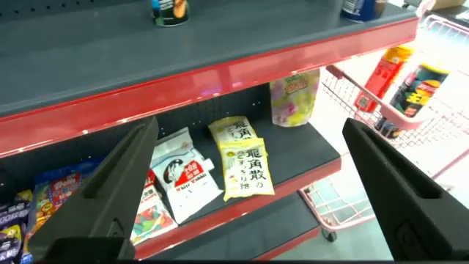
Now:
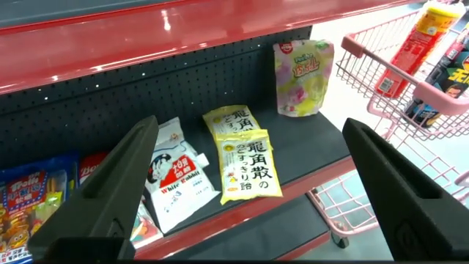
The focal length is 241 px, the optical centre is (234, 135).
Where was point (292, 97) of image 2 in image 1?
[284, 110]
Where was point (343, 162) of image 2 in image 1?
[328, 165]
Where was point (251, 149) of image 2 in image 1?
[249, 155]
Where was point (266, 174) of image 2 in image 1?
[261, 176]
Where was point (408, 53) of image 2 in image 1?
[379, 76]
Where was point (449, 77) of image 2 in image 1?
[407, 99]
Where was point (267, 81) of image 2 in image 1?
[264, 95]
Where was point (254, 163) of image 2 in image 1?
[251, 167]
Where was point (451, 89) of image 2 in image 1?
[409, 108]
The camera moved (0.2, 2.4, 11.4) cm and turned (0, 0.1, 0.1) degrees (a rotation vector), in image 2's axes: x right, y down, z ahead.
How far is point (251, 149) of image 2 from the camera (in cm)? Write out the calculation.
In image 1: (249, 155)
Lens distortion: small
With the camera's turn undone = (249, 155) rotated by (0, -0.1, -0.1) degrees = (249, 155)
Parallax in y = 155 - 149 = 6 px, too small to triangulate
Estimated depth ≈ 57.5 cm
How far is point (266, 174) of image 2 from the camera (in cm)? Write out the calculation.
In image 1: (261, 176)
Lens distortion: small
With the camera's turn undone = (261, 176) rotated by (0, -0.1, -0.1) degrees = (261, 176)
Parallax in x = 261 - 266 = -5 px, too small to triangulate
Estimated depth ≈ 52.7 cm
